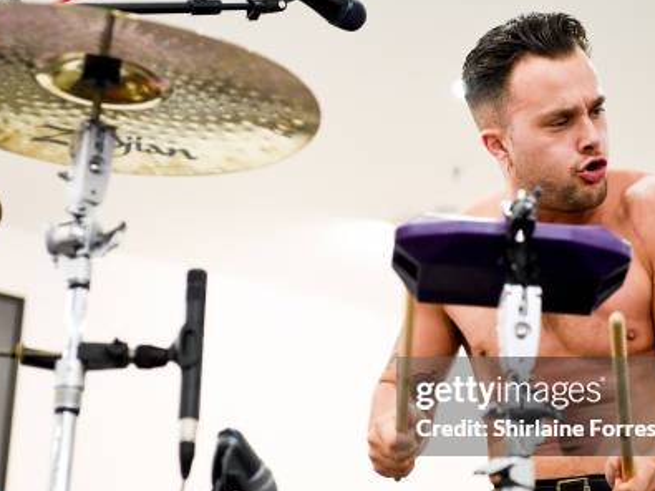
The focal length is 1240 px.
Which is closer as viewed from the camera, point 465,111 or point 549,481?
point 549,481

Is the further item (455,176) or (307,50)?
(455,176)

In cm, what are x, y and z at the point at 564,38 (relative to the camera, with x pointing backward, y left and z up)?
(-266, -50, 44)

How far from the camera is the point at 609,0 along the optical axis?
5.03m

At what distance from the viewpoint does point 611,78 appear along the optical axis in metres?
5.61

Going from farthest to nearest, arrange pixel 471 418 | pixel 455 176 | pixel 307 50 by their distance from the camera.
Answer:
pixel 455 176 → pixel 307 50 → pixel 471 418

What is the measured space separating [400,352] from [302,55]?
3.62m

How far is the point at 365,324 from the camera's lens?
28.4 feet

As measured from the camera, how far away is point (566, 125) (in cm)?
255

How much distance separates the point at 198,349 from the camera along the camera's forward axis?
1.77 metres

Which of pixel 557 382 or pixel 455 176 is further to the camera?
pixel 455 176

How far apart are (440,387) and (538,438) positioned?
102 centimetres

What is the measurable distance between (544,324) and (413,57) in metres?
2.96

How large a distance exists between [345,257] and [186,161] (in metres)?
5.58

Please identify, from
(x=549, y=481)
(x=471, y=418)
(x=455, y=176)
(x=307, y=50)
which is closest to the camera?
(x=549, y=481)

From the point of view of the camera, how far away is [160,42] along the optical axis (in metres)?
1.88

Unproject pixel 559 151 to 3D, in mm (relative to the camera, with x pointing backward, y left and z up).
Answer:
(-2549, -475, 191)

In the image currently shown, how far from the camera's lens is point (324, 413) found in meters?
8.18

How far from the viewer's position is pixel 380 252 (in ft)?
25.5

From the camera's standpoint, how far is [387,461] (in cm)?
221

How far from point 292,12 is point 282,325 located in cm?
347

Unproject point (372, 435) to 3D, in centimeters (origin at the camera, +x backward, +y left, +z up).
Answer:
(-226, -8, -35)

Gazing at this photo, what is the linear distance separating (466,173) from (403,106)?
0.84 meters
